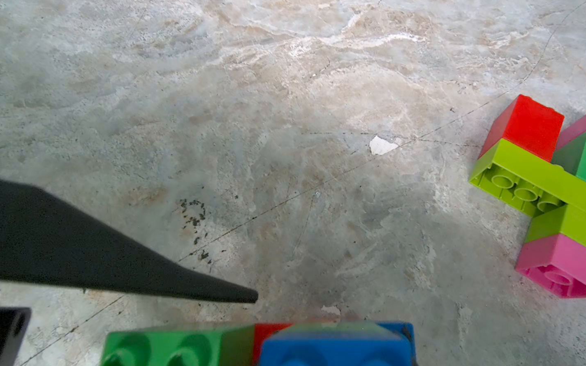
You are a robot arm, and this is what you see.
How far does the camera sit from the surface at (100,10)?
Approx. 10.4 in.
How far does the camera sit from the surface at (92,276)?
Approx. 3.1 in.
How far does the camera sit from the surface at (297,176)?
Approx. 7.8 in.
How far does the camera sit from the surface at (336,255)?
Approx. 7.0 in.
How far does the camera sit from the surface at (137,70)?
Approx. 9.4 in.
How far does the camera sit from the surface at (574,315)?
Approx. 6.1 in.
